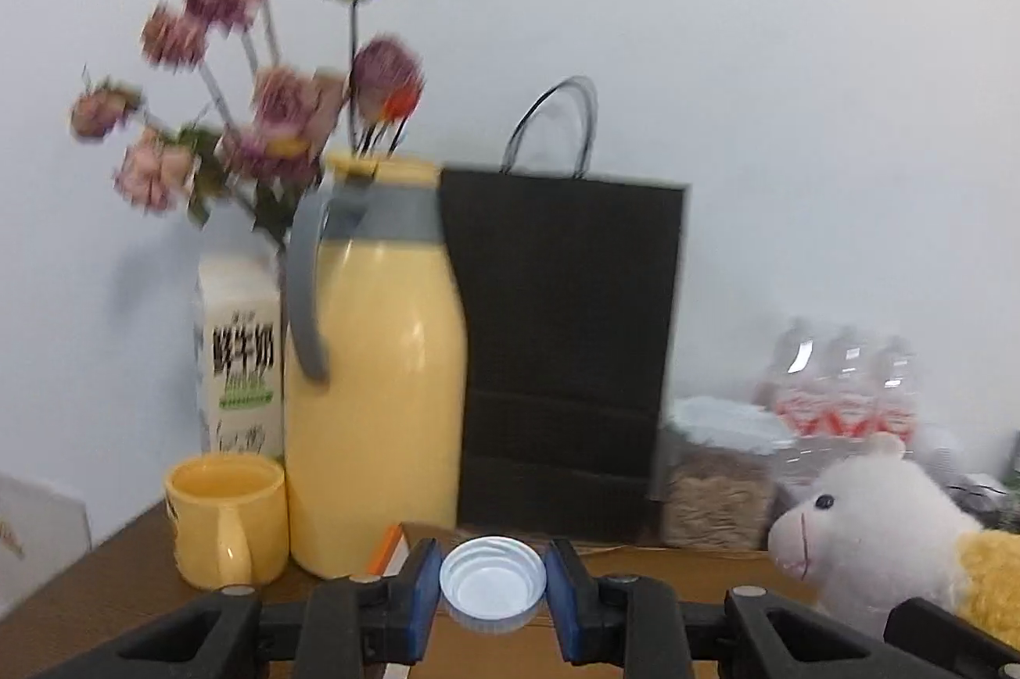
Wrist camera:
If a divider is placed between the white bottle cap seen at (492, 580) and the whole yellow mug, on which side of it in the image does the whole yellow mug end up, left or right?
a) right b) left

b

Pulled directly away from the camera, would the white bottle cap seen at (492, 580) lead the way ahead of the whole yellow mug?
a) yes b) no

b

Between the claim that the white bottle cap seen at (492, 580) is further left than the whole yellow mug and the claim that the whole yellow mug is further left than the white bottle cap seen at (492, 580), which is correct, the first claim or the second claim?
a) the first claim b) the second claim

b

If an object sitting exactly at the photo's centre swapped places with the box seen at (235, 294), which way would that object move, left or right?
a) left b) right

a

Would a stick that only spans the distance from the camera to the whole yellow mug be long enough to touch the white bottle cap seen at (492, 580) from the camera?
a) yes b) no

a

